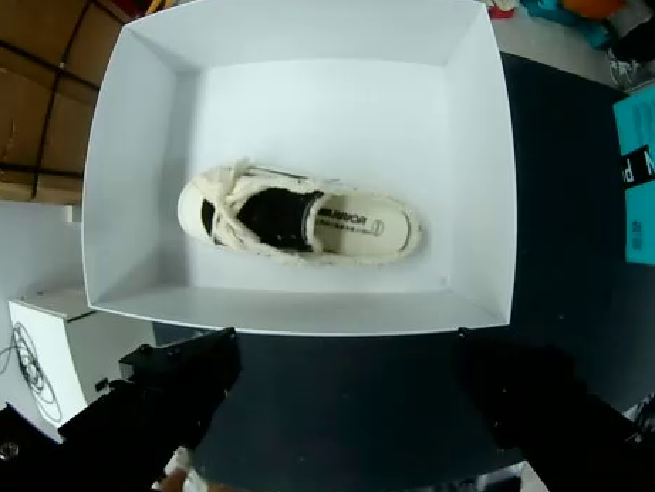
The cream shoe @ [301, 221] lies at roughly 267 millimeters from the camera.
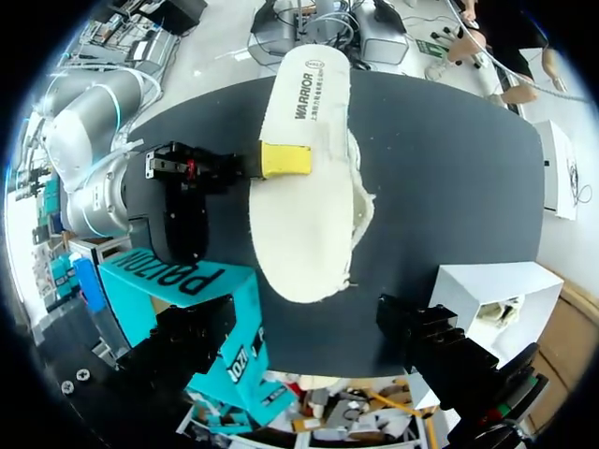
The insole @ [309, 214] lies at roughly 152 millimeters from the camera.
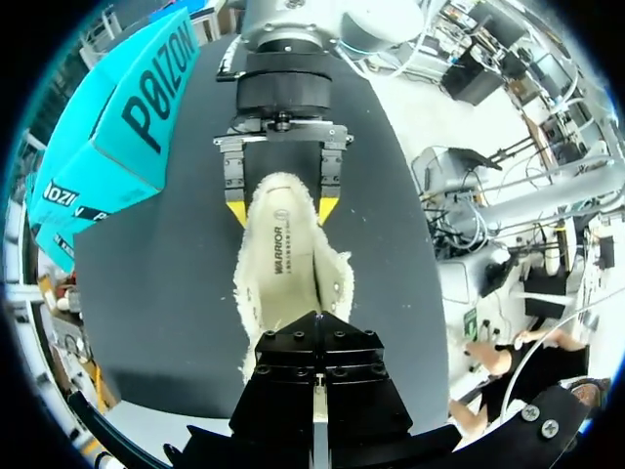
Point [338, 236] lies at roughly 258 millimeters from the camera.
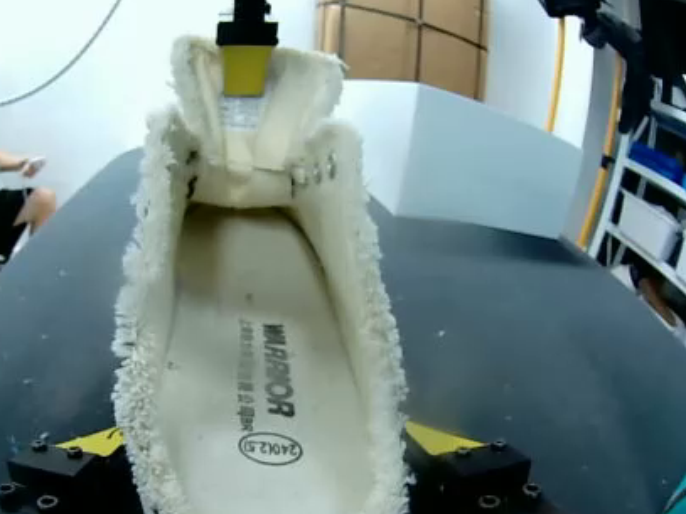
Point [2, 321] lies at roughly 129 millimeters from the camera.
